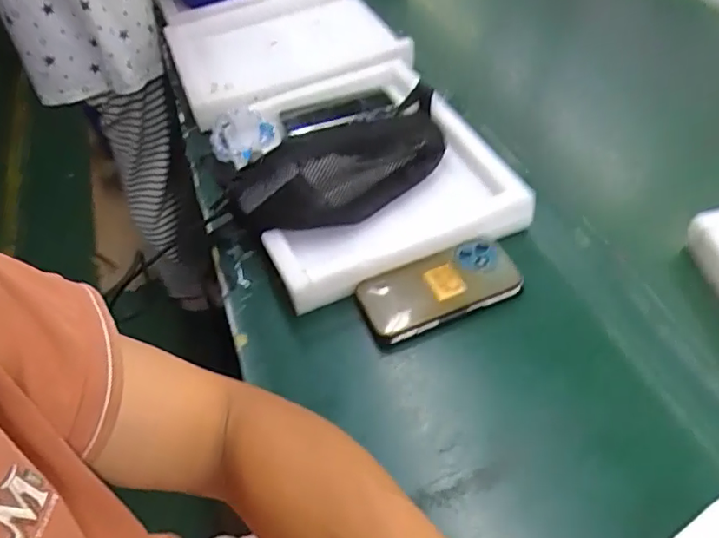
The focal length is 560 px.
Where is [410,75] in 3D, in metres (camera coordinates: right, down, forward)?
(0.068, -0.260, 0.751)

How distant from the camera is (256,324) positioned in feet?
1.97

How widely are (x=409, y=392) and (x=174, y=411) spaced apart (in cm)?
25.4

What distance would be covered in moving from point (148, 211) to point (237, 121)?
1.861 feet

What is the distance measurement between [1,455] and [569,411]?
417mm

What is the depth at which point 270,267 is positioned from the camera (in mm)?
608

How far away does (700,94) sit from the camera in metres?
1.05

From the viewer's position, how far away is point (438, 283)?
0.57m

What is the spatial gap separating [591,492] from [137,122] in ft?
3.45

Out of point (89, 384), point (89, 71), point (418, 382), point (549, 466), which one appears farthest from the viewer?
point (89, 71)

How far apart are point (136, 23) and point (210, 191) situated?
43.7cm

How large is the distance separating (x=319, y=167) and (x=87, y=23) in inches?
21.31

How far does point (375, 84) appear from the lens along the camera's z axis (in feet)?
2.62

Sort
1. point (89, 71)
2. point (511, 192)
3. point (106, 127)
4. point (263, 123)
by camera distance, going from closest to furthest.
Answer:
1. point (511, 192)
2. point (263, 123)
3. point (89, 71)
4. point (106, 127)

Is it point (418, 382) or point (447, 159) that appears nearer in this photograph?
point (418, 382)

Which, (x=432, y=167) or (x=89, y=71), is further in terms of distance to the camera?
(x=89, y=71)

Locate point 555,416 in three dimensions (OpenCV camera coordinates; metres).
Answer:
(0.168, 0.127, 0.481)

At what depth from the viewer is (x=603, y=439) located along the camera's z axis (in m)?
0.47

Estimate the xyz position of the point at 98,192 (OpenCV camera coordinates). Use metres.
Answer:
(-0.881, -0.260, 1.894)

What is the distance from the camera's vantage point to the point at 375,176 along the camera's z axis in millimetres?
678

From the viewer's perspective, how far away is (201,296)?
1379 millimetres

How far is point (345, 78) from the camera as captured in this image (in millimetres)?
836

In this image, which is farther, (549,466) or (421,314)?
(421,314)
